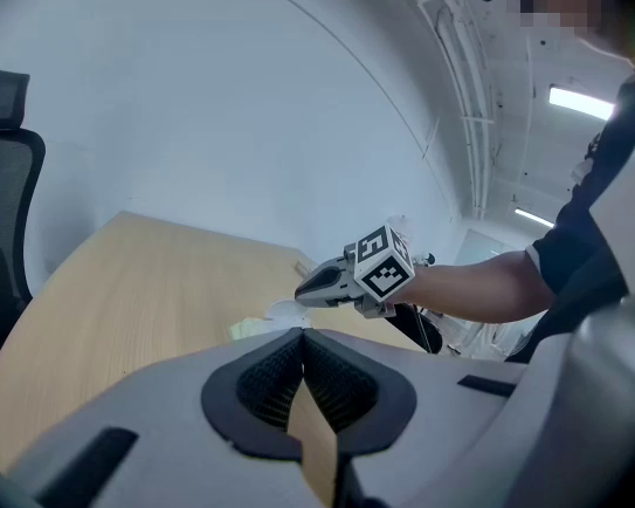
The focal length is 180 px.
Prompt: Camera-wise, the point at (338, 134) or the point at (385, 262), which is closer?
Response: The point at (385, 262), by the look of it.

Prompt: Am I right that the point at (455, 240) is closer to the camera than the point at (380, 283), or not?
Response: Nope.

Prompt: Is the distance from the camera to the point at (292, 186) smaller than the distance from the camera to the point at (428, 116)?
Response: Yep.

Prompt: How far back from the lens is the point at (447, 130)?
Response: 190.2 cm.

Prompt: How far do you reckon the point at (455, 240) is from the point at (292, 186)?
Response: About 493.8 cm apart.

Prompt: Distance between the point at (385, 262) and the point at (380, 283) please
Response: Just about 3.4 cm.

